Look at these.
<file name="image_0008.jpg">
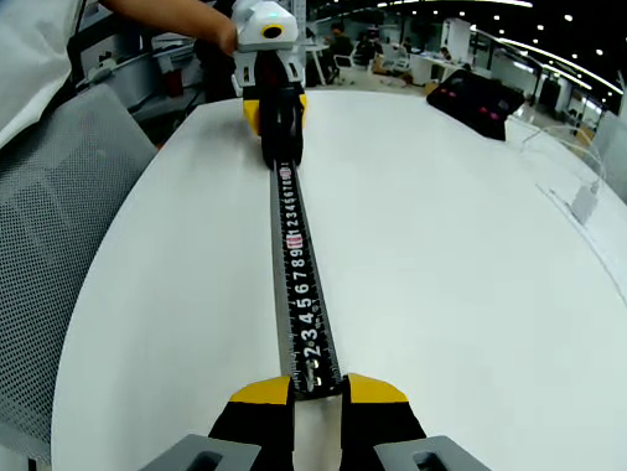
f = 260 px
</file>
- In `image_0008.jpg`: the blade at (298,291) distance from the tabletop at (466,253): 143 millimetres
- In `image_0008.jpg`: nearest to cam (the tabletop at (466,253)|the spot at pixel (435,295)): the spot at pixel (435,295)
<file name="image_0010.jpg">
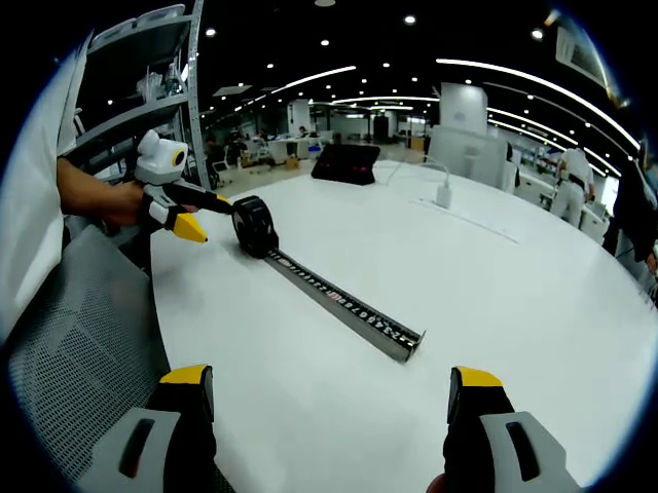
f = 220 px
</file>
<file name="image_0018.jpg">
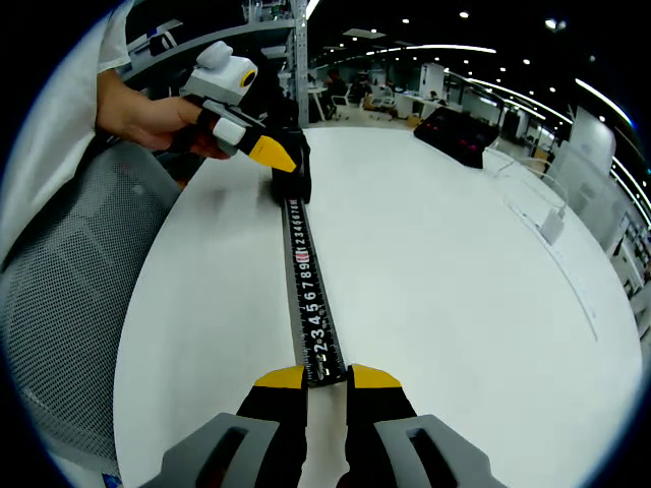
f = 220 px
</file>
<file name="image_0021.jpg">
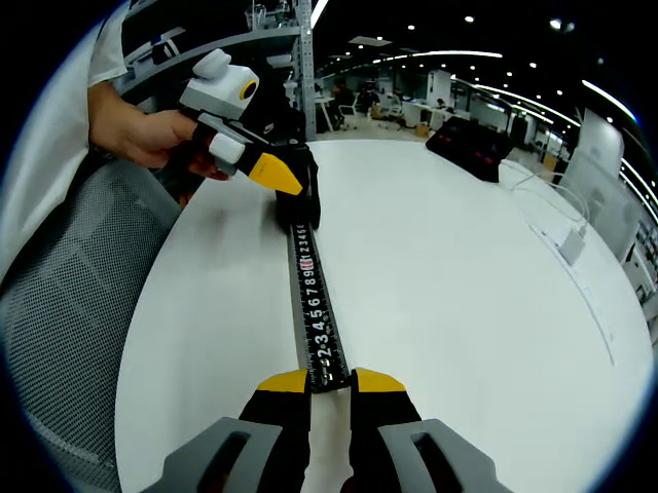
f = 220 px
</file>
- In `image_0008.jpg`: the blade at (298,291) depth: 155 millimetres
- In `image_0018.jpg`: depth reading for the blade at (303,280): 159 millimetres
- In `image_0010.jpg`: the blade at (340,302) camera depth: 222 millimetres
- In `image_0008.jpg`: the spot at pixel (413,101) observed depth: 552 millimetres
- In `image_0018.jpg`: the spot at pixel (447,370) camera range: 124 millimetres
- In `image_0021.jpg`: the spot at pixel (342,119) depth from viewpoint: 3465 millimetres
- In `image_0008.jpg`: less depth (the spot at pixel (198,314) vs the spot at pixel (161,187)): the spot at pixel (198,314)
